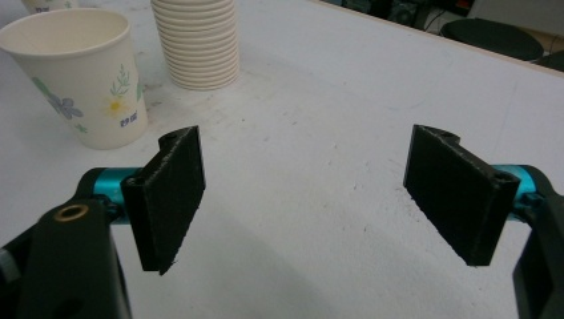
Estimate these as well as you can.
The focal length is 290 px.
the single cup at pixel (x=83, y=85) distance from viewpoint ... 177 millimetres
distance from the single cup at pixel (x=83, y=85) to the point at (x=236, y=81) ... 143 millimetres
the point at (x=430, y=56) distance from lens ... 354 millimetres
